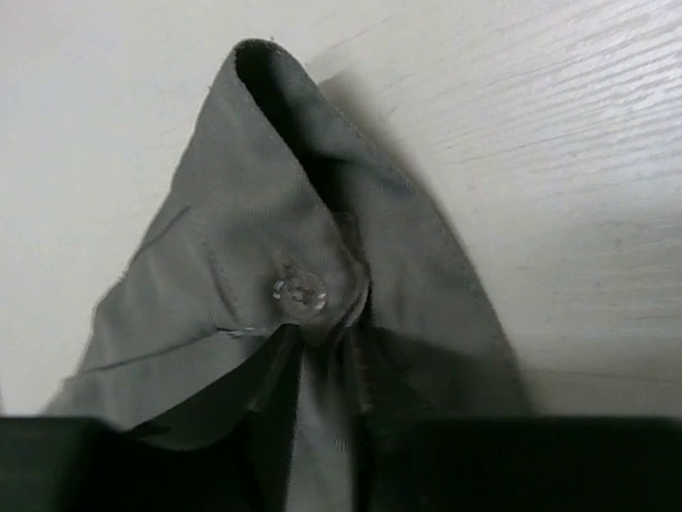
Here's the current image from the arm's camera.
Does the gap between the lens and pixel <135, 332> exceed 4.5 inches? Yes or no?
yes
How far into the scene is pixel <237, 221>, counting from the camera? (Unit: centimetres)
15.5 centimetres
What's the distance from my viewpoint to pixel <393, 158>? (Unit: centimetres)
14.3 centimetres
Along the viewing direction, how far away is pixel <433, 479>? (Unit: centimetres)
4.1 centimetres
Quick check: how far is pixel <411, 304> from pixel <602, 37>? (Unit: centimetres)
7.5 centimetres
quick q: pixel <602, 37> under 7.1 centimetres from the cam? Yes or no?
no
